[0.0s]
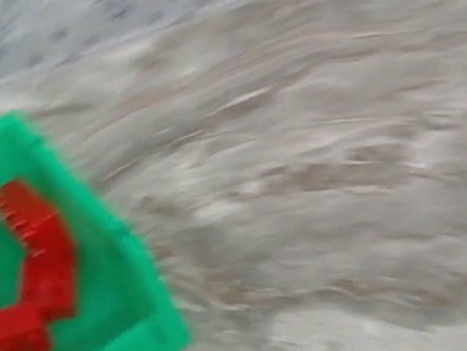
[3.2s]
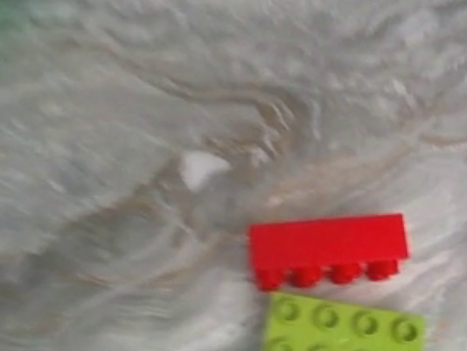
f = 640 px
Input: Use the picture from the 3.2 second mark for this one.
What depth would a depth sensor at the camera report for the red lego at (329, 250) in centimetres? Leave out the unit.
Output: 25.0
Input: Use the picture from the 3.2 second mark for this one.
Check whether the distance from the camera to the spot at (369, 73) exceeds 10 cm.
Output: Yes
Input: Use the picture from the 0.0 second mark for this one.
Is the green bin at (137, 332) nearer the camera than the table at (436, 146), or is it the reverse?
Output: green bin
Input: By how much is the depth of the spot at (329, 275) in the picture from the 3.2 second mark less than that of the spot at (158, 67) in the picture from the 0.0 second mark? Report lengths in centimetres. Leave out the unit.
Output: 28.0
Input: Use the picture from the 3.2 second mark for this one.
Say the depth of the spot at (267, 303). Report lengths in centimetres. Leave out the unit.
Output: 27.5
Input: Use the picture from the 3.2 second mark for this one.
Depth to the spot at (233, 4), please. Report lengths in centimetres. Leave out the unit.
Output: 32.0
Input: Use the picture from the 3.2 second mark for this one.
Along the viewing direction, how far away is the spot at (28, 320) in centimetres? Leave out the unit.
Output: 27.3
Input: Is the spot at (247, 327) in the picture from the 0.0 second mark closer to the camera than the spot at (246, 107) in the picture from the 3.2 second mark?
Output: No
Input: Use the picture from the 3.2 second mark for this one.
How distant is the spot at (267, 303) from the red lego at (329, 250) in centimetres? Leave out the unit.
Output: 4.2
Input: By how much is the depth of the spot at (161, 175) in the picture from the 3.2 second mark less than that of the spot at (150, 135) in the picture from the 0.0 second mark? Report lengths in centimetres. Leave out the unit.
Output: 21.6
